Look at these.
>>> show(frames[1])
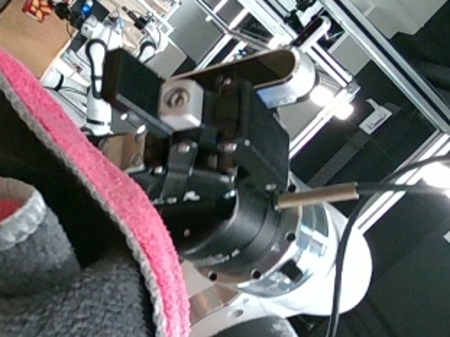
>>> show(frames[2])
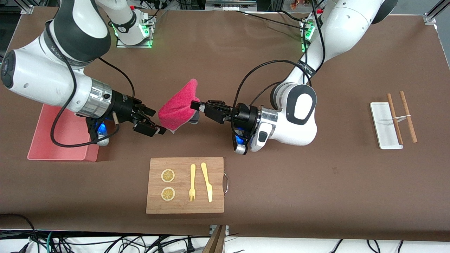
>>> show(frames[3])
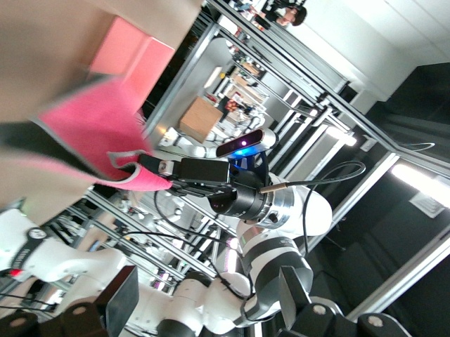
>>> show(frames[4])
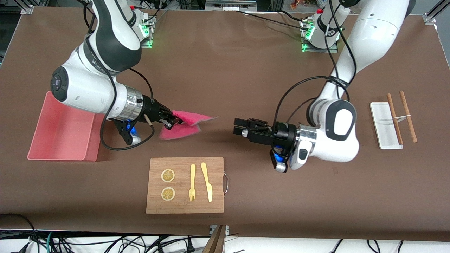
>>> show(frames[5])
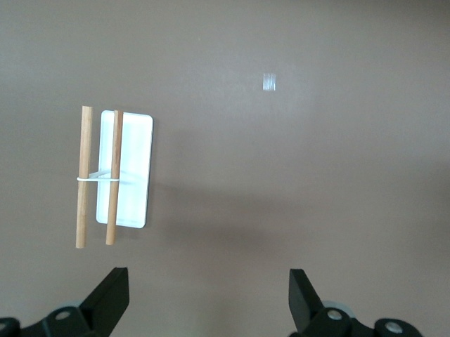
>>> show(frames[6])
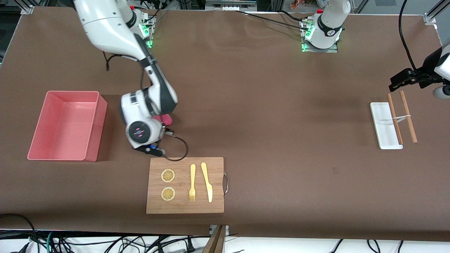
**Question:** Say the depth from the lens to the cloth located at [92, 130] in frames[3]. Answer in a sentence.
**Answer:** The z-distance from the camera to the cloth located at [92, 130] in frames[3] is 36.7 cm.

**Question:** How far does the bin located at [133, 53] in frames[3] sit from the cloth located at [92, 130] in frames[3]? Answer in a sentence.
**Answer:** The straight-line distance between the cloth located at [92, 130] in frames[3] and the bin located at [133, 53] in frames[3] is 42.3 cm.

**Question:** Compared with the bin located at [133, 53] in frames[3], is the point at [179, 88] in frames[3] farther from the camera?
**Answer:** Yes

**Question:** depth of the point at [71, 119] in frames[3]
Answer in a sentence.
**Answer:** The point at [71, 119] in frames[3] appears at a camera distance of 35.3 cm.

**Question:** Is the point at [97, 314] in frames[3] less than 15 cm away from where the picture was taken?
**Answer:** Yes

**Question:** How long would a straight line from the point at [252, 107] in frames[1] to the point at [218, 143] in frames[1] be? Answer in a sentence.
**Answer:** In the real scene, the point at [252, 107] in frames[1] and the point at [218, 143] in frames[1] are separated by 2.7 cm, point to point.

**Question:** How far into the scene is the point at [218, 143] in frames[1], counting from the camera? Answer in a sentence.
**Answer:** The point at [218, 143] in frames[1] appears at a camera distance of 29.8 cm.

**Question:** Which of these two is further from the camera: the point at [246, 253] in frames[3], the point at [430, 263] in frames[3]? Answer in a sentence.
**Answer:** For the point at [246, 253] in frames[3] versus the point at [430, 263] in frames[3], the deeper object is the point at [430, 263] in frames[3].

